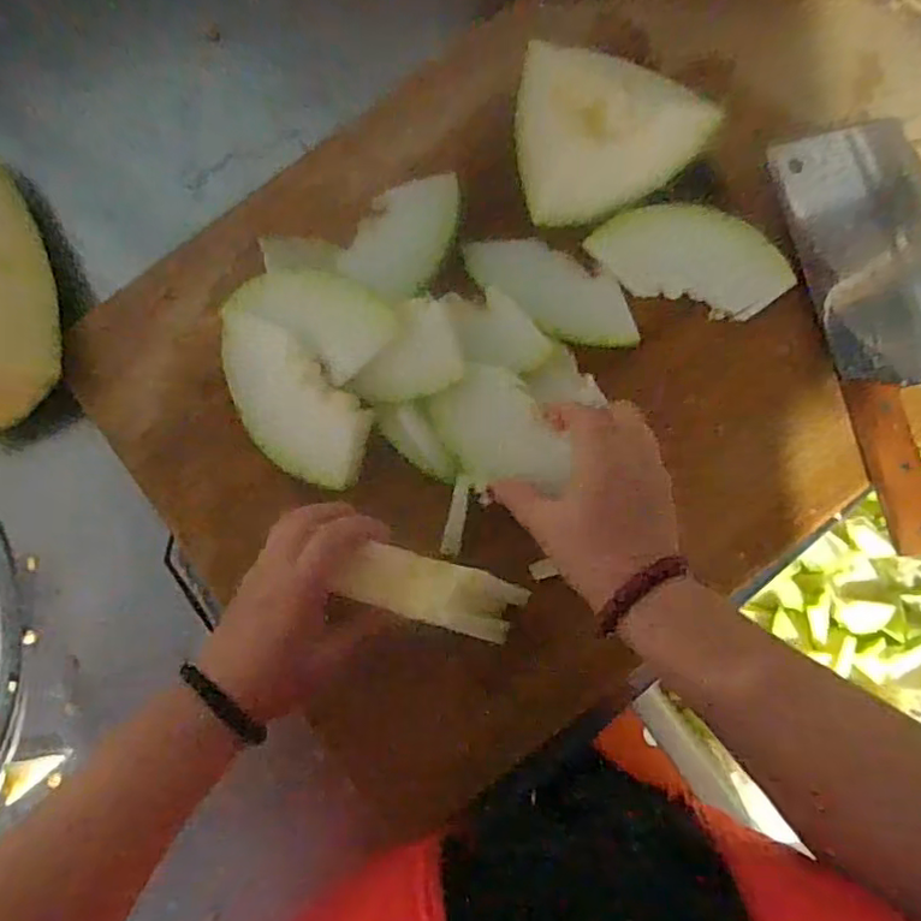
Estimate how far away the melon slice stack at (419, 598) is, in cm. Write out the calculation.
Edges: (335, 578), (508, 627)
Physical span ~ 10.6 cm
Apparent span = sqrt((508 - 335)**2 + (627 - 578)**2) = 180 px
Focal length ~ 700 px
Depth = focal length * physical span / apparent span = 700 * 10.6 / 180 = 41.2 cm
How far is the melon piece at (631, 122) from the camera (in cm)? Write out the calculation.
Edges: (514, 126), (720, 126)
Physical span ~ 13.7 cm
Apparent span = 720 - 514 = 206 px
Depth = focal length * physical span / apparent span = 700 * 13.7 / 206 = 46.6 cm
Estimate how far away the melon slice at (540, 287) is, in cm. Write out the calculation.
Edges: (465, 245), (639, 342)
Physical span ~ 13.8 cm
Apparent span = sqrt((639 - 465)**2 + (342 - 245)**2) = 199 px
Depth = focal length * physical span / apparent span = 700 * 13.8 / 199 = 48.5 cm
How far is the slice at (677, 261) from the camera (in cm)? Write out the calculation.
Edges: (590, 234), (796, 284)
Physical span ~ 14.8 cm
Apparent span = sqrt((796 - 590)**2 + (284 - 234)**2) = 212 px
Depth = focal length * physical span / apparent span = 700 * 14.8 / 212 = 48.9 cm
